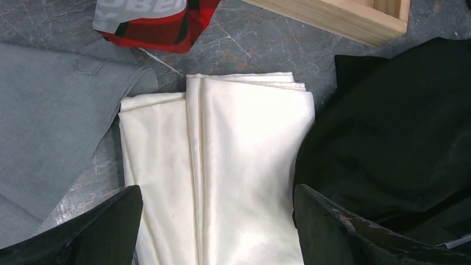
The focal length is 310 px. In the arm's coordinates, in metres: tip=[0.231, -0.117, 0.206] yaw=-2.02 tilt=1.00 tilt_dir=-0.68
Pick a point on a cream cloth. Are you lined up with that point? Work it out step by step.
Cream cloth: at (210, 154)
Where the gripper would land if lowered straight down: (161, 182)
Offset right in the image ≈ 0.050 m
Offset up in the image ≈ 0.028 m
Image right, in the arm's axes = (cos(yaw), sin(yaw)) = (cos(-2.02), sin(-2.02)) = (-0.434, -0.901)
Image up, in the arm's axes = (-sin(yaw), cos(yaw)) = (0.901, -0.434)
Move = offset right * image right + offset up * image up = 0.050 * (-0.434, -0.901) + 0.028 * (0.901, -0.434) = (0.004, -0.057) m
Goal = tip + move = (0.231, -0.117) + (0.004, -0.057) = (0.235, -0.174) m
Length of the move = sqrt(0.004^2 + (-0.057)^2) = 0.057 m
Lined up (within 0.02 m)? 0.057 >= 0.02, so no
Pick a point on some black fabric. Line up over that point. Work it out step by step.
Black fabric: at (385, 150)
Where the gripper would land if lowered straight down: (161, 182)
Offset right in the image ≈ 0.259 m
Offset up in the image ≈ 0.032 m
Image right, in the arm's axes = (cos(yaw), sin(yaw)) = (cos(-2.02), sin(-2.02)) = (-0.434, -0.901)
Image up, in the arm's axes = (-sin(yaw), cos(yaw)) = (0.901, -0.434)
Move = offset right * image right + offset up * image up = 0.259 * (-0.434, -0.901) + 0.032 * (0.901, -0.434) = (-0.084, -0.247) m
Goal = tip + move = (0.231, -0.117) + (-0.084, -0.247) = (0.147, -0.364) m
Length of the move = sqrt((-0.084)^2 + (-0.247)^2) = 0.261 m
Already lined up (within 0.02 m)? 0.261 >= 0.02, so no
